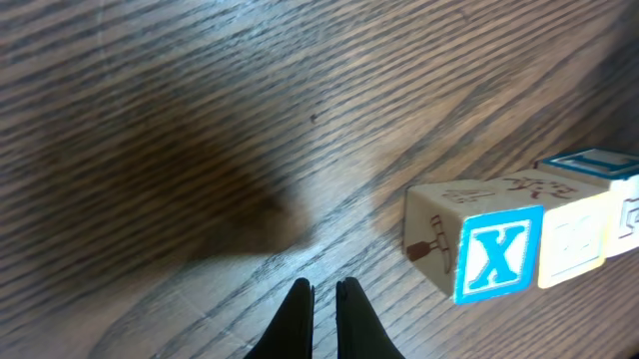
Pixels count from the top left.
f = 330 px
| the pale block @ column 471, row 229 sideways distance from gripper | 4.4cm to the right |
| up/down move to align with the pale block @ column 471, row 229 (tool frame) | 1.9cm up |
| the pale block @ column 471, row 229 offset from fingertips along pointing direction | 0.6cm |
